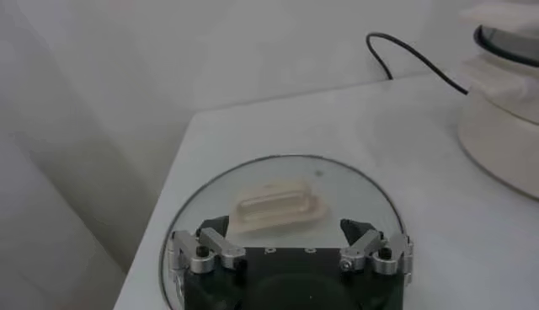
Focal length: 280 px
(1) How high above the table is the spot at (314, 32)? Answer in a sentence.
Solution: Relative to the table, the height of the spot at (314, 32) is 12.5 cm.
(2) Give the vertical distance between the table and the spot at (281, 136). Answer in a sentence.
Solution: Relative to the table, the height of the spot at (281, 136) is 0.0 cm.
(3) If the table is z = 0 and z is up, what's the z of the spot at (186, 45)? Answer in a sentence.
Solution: Relative to the table, the height of the spot at (186, 45) is 14.4 cm.
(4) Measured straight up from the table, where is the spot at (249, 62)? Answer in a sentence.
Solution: The spot at (249, 62) is 8.9 cm above the table.
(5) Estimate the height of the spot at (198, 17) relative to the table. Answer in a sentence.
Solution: Relative to the table, the height of the spot at (198, 17) is 18.8 cm.
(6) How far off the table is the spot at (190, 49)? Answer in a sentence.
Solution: Measured up from the table, the spot at (190, 49) is at 13.5 cm.
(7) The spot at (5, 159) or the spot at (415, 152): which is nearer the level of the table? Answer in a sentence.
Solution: Of the spot at (5, 159) and the spot at (415, 152), the spot at (415, 152) is lower.
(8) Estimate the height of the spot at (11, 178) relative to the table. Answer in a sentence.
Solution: Measured up from the table, the spot at (11, 178) is at 1.7 cm.
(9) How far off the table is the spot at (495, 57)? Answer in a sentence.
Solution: Relative to the table, the height of the spot at (495, 57) is 14.0 cm.
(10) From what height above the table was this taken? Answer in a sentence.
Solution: The lens's height over the table is 26.3 cm.
